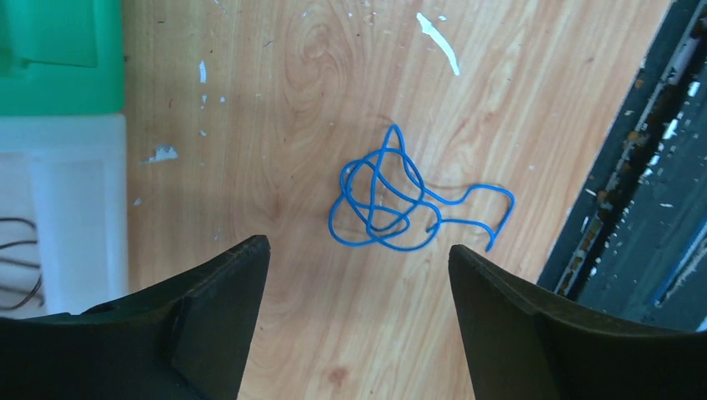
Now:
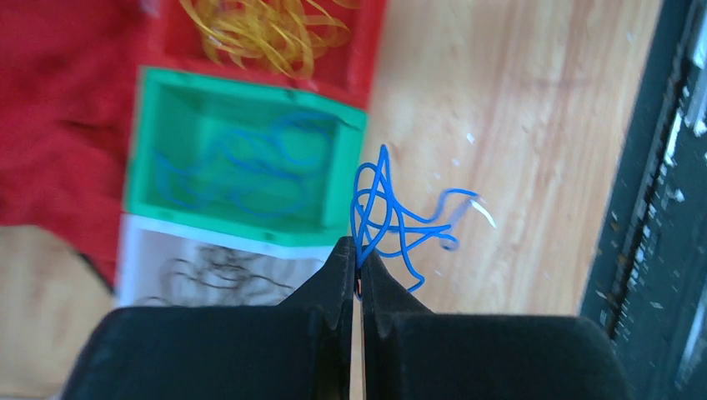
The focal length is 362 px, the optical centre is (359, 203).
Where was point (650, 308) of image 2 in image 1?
[658, 208]
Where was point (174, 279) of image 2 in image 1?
out of view
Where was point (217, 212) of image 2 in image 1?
out of view
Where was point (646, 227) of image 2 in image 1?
[694, 80]
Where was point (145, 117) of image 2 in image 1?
out of view
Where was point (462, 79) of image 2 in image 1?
out of view
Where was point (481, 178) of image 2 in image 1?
out of view
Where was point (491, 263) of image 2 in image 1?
[445, 148]
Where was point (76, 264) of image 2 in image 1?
out of view
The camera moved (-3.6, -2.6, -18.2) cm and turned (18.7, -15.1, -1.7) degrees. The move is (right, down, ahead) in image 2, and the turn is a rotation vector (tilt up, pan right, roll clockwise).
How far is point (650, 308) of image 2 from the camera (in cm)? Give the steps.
Match in image 1: (658, 208)
Lens distortion: small
With the camera's turn undone = (658, 208) rotated by (-18.7, 15.1, 1.7) degrees = (906, 371)
Parallax in x = 906 - 650 = 256 px
Pixels from centre = 906 - 359 = 547 px
Depth = (focal length * move right - pixels from centre * move ahead) / parallax = (362 * (-3.6) - 547 * (-18.2)) / 256 = (-1303.2 - (-9955.4)) / 256 = 8652.2 / 256 = 33.8 cm
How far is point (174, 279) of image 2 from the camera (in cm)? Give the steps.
Match in image 1: out of view, so can't triangulate
Depth by eye ≈ 36.7 cm
